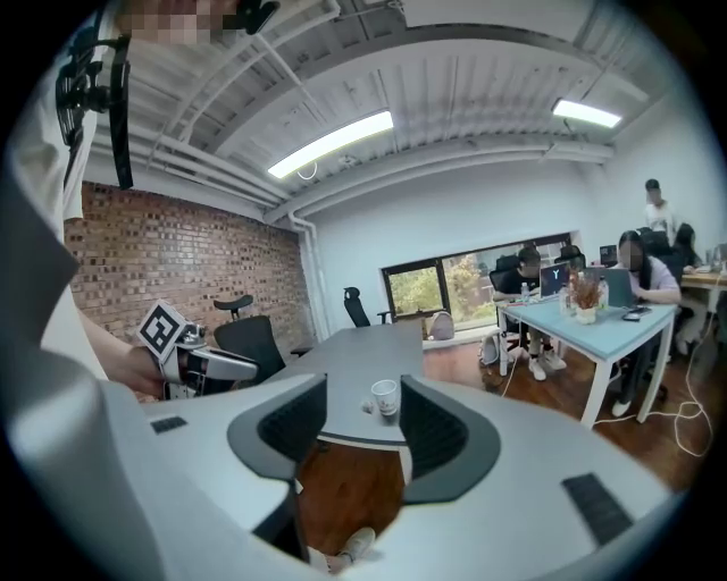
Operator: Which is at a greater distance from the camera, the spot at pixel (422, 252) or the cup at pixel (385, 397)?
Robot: I think the spot at pixel (422, 252).
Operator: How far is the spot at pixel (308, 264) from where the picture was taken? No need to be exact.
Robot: 2.9 m.
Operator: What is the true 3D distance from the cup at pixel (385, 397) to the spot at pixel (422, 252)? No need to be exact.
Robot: ~2.3 m
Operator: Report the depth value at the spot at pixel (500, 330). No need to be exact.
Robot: Somewhere near 1.3 m.
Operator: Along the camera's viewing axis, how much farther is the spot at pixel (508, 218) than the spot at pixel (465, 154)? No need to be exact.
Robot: That's about 0.5 m.
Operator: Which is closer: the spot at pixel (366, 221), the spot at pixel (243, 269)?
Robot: I'd say the spot at pixel (243, 269).
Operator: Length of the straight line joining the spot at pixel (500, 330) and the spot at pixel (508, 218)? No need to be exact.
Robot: Roughly 1.8 m in a straight line.
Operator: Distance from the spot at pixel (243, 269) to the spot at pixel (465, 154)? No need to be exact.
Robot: Close to 2.9 m.
